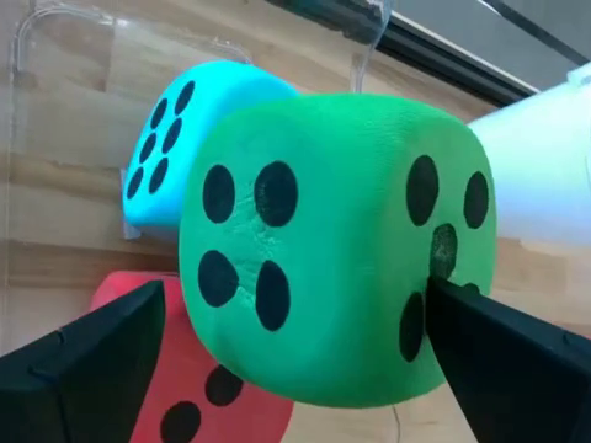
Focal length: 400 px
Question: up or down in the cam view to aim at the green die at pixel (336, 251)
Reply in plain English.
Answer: Up, in the camera frame.

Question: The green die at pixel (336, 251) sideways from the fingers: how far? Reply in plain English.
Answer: For the green die at pixel (336, 251): 0.7 cm right.

